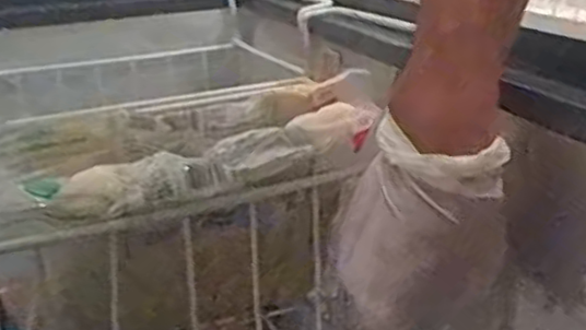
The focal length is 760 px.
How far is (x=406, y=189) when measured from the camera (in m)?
0.341

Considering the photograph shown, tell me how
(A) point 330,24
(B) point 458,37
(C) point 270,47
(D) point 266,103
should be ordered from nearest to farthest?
(B) point 458,37 < (D) point 266,103 < (A) point 330,24 < (C) point 270,47

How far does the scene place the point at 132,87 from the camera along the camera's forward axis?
0.750 m

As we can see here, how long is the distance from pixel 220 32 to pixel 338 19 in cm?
23.8

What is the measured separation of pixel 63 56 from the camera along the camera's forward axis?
2.384 ft

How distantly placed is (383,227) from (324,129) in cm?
6.5

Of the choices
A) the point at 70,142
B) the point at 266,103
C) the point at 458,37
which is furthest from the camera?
the point at 266,103

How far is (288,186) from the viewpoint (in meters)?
0.397

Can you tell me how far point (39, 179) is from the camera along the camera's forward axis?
369 mm

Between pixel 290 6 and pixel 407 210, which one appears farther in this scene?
pixel 290 6

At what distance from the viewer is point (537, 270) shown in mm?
361

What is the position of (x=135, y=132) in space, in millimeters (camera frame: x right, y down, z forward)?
(-82, -17, 393)

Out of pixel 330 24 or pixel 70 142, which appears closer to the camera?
pixel 70 142

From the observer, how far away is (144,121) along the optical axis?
39.5 cm

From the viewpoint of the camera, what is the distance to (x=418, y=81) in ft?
1.086

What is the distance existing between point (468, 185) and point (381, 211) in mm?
46

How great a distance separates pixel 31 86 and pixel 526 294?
53.7 cm

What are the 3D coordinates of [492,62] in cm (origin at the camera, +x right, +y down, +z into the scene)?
(8.8, -4.5, 33.3)

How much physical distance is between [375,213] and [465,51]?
8.5cm

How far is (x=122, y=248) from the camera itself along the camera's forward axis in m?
0.381

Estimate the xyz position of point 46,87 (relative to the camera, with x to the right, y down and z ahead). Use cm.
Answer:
(-24.1, -7.5, 73.6)
